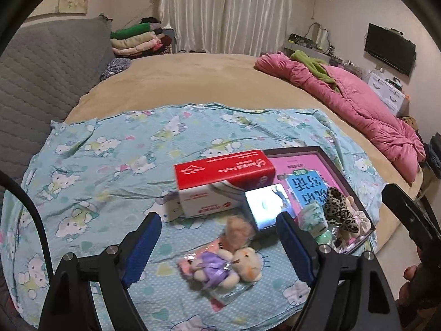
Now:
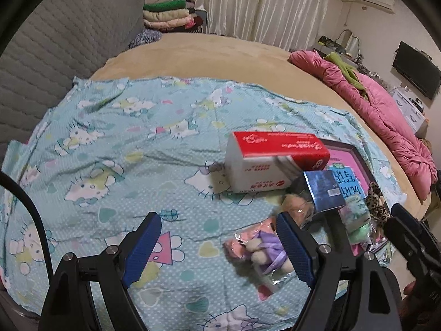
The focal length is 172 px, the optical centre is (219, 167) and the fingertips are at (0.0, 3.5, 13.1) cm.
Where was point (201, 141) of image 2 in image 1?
[157, 174]
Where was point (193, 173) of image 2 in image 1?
[151, 204]
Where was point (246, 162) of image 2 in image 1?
[183, 193]
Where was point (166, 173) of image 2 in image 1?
[130, 207]
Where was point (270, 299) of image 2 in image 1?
[224, 310]
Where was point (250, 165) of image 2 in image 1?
[188, 196]
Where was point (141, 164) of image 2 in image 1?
[109, 202]
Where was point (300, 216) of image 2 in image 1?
[241, 235]
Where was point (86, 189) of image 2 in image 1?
[71, 227]
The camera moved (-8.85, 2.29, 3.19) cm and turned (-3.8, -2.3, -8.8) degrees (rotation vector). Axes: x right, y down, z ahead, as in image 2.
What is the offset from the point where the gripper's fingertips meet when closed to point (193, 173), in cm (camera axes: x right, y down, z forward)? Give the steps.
Match in image 1: (151, 204)
Lens distortion: too large to triangulate
Depth by eye ≈ 30.2 cm
Right of the camera = (x − centre x) × depth ÷ focal length = (193 − 219) × 30.2 ÷ 172 = -4.6 cm
Down from the camera = (y − centre y) × depth ÷ focal length = (173 − 167) × 30.2 ÷ 172 = 1.1 cm
From the fingertips = (right, down, depth) − fingertips = (-4.6, 1.1, 30.2) − (0.0, 3.5, 13.1) = (-4.6, -2.4, 17.1) cm
Between the fingers? no
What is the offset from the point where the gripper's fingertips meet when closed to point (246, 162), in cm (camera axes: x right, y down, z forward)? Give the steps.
Match in image 1: (183, 193)
Lens distortion: small
With the camera's turn undone = (183, 193) rotated by (3.8, 2.3, 8.8) degrees = (188, 176)
Shift in x = 188 − 246 = -58 px
Pixels from centre = 188 − 219 = -31 px
Depth = (focal length × move right − pixels from centre × move ahead) ÷ shift = (172 × (-8.85) − (-31) × 3.19) ÷ (-58) = (-1522.2 − (-98.89)) ÷ (-58) = -1423.31 ÷ (-58) = 24.5 cm
Right of the camera = (x − centre x) × depth ÷ focal length = (246 − 219) × 24.5 ÷ 172 = 3.8 cm
Down from the camera = (y − centre y) × depth ÷ focal length = (162 − 167) × 24.5 ÷ 172 = -0.7 cm
From the fingertips = (right, down, depth) − fingertips = (3.8, -0.7, 24.5) − (0.0, 3.5, 13.1) = (3.8, -4.2, 11.4) cm
Between the fingers? no
